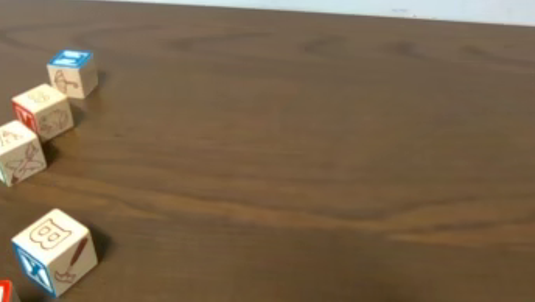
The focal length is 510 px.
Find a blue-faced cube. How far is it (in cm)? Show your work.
Location: (73, 75)
Opposite edges: (48, 73), (97, 73)
Span in pixels = 97 - 48 = 49 px
Real span ≈ 3.8 cm
Depth = focal length * real span / span in pixels = 510 * 3.8 / 49 = 39.6 cm
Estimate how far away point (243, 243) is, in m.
0.310
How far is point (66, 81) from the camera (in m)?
0.419
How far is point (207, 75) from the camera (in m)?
0.464
